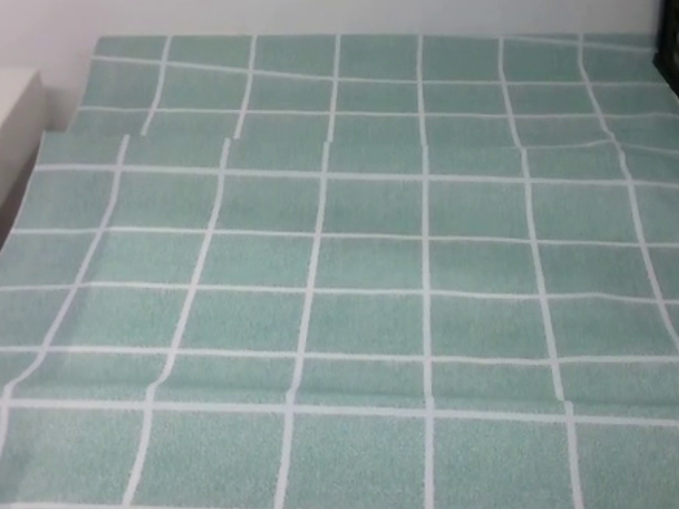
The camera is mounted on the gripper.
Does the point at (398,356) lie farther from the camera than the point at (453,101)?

No

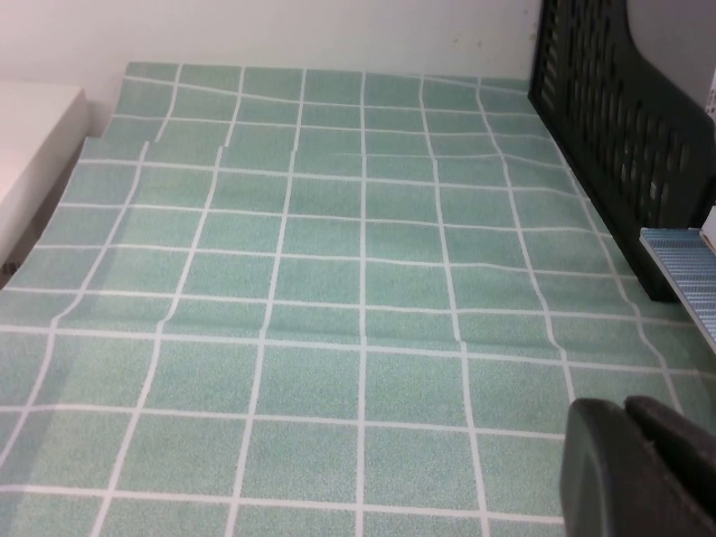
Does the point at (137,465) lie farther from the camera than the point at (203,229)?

No

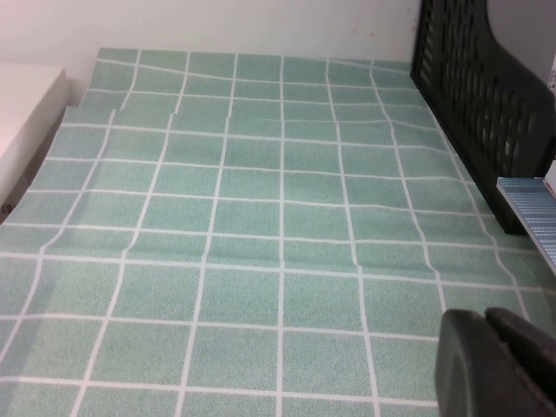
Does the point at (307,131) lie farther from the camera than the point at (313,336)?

Yes

